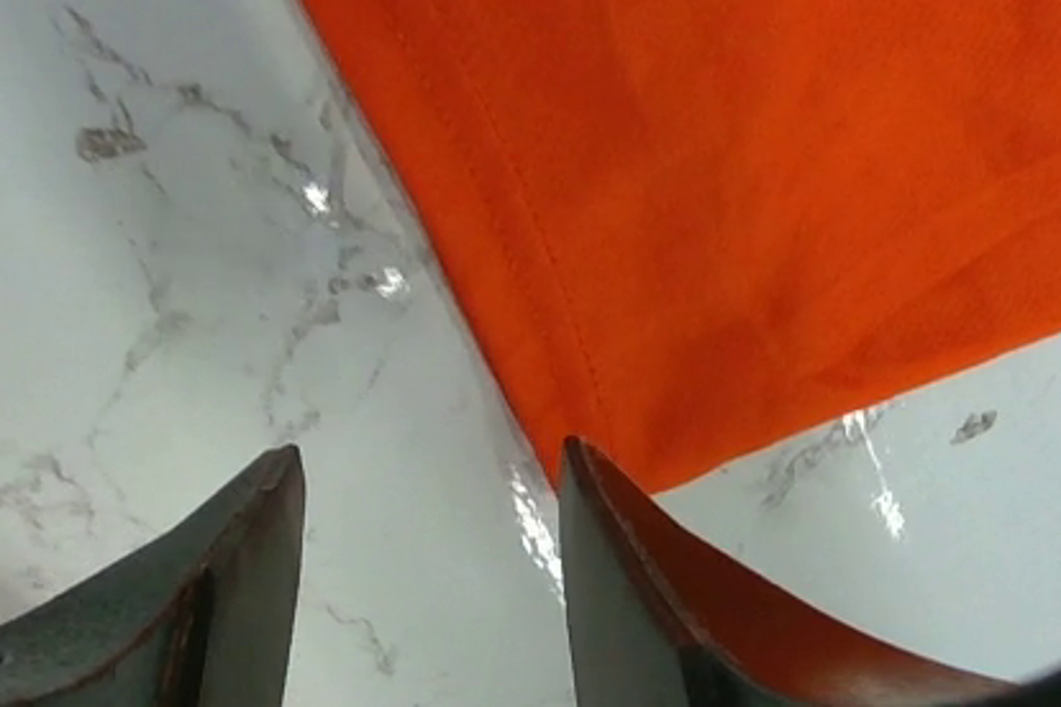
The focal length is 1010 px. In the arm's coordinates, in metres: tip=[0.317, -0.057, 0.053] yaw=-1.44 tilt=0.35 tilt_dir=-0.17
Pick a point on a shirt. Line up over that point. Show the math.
Shirt: pixel (831, 55)
Where the gripper would land: (402, 322)
Offset right in the image ≈ 0.071 m
Offset up in the image ≈ 0.048 m
Image right, in the arm's axes = (cos(yaw), sin(yaw)) = (cos(-1.44), sin(-1.44)) = (0.130, -0.991)
Image up, in the arm's axes = (-sin(yaw), cos(yaw)) = (0.991, 0.130)
Move = offset right × image right + offset up × image up = 0.071 × (0.130, -0.991) + 0.048 × (0.991, 0.130) = (0.057, -0.064) m
Target = tip + move = (0.317, -0.057) + (0.057, -0.064) = (0.374, -0.121) m
Distance to move = √(0.057² + (-0.064)²) = 0.086 m
Lined up before the move (within 0.02 m)? 0.086 ≥ 0.02, so no
